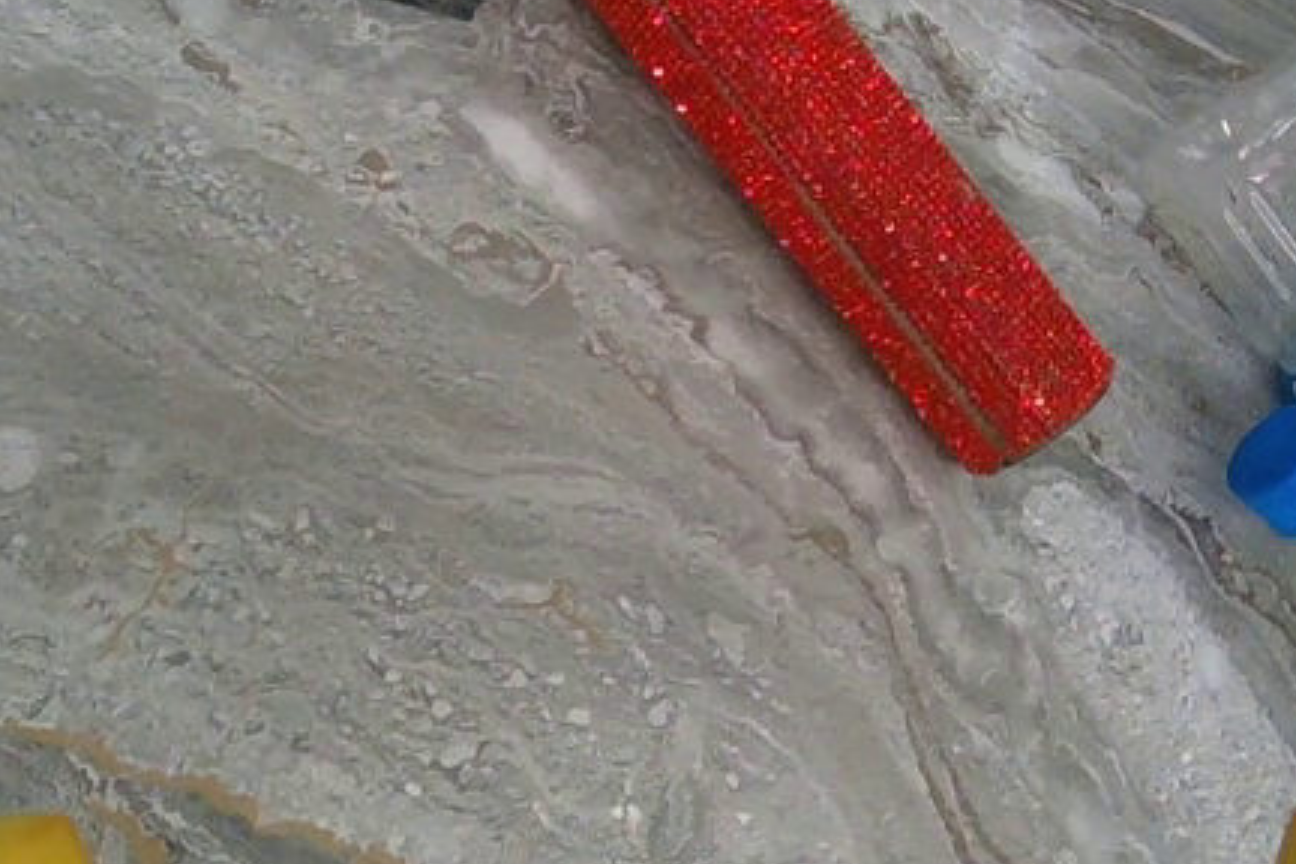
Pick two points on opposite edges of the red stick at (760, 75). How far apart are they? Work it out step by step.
Real size ≈ 3.9 cm
Edges: (691, 131), (841, 12)
Apparent size = sqrt((841 - 691)^2 + (131 - 12)^2) = 191 px
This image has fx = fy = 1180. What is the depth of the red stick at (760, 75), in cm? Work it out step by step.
Depth = focal length * real size / apparent size = 1180 * 3.9 / 191 = 24.1 cm
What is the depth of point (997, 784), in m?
0.240
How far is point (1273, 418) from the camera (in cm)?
29.1
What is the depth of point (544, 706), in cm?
20.0
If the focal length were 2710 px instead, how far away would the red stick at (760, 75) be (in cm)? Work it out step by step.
Depth = focal length * real size / apparent size = 2710 * 3.9 / 191 = 55.3 cm
